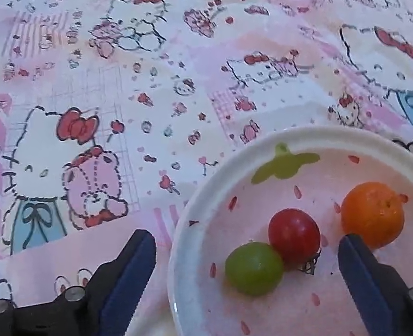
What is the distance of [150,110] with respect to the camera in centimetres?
22.1

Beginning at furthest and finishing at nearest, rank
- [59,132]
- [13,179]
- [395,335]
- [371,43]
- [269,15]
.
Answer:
[269,15]
[371,43]
[59,132]
[13,179]
[395,335]

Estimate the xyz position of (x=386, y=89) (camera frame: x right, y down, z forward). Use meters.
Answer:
(0.156, -0.069, 0.211)

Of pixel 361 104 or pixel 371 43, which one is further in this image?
pixel 371 43

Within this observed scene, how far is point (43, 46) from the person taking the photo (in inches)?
10.67

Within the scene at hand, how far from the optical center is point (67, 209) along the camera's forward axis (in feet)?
0.57

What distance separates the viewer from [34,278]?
15.8 cm

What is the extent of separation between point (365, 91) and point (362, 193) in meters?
0.09

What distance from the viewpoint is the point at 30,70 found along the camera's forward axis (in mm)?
254

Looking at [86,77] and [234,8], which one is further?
[234,8]

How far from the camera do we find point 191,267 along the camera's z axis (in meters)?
0.15

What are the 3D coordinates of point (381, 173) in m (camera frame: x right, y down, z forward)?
(0.124, 0.005, 0.180)

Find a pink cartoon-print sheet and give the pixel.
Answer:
(197, 69)

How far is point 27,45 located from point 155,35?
0.516ft

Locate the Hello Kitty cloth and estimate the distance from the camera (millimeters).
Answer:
(103, 84), 242 millimeters

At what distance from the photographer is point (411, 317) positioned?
0.187ft

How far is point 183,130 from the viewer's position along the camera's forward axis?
208mm

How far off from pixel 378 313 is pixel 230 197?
0.12 m

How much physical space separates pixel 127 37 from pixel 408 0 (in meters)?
0.38

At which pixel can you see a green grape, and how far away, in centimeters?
(255, 268), 14.8 centimeters
